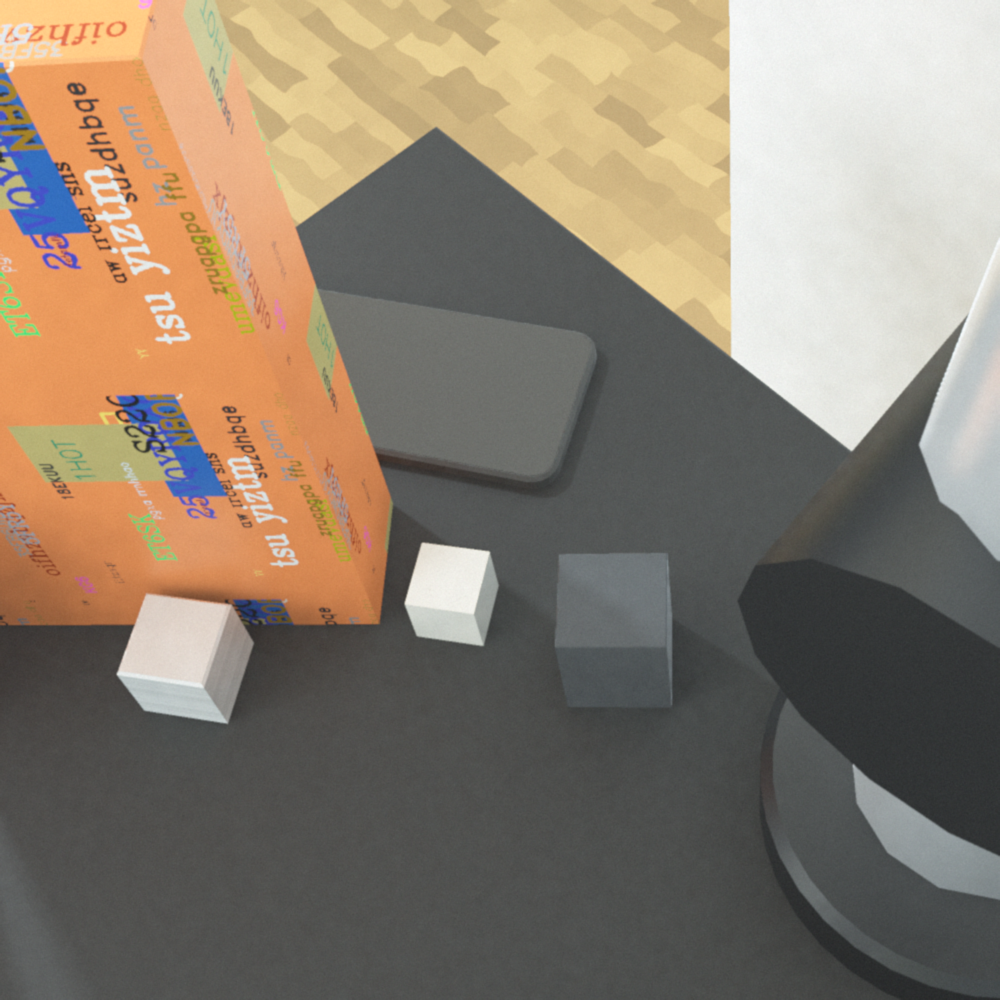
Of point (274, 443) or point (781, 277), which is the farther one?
point (781, 277)

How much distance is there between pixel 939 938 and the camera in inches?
19.10

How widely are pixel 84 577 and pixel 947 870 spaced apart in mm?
320

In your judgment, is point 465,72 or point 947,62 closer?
point 947,62

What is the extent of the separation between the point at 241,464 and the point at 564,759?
0.159 meters

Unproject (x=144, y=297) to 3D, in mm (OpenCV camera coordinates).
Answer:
(-99, -56, 441)

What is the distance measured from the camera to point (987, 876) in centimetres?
47.5

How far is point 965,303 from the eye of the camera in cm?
86.4

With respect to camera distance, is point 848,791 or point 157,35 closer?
point 157,35

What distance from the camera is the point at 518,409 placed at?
641 mm

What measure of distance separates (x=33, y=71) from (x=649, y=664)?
11.16 inches

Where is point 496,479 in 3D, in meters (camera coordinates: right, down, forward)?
(-0.001, -0.008, 0.630)

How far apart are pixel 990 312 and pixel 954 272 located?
1.909 ft

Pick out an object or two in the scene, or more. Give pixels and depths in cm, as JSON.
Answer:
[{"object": "block", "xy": [614, 630], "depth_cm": 53.7}, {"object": "phone", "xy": [462, 387], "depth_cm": 65.0}]

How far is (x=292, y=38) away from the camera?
206.3 cm

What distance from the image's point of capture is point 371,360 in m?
0.664

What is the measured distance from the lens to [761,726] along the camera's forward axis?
0.566 m

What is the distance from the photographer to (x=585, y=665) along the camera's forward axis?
1.797ft
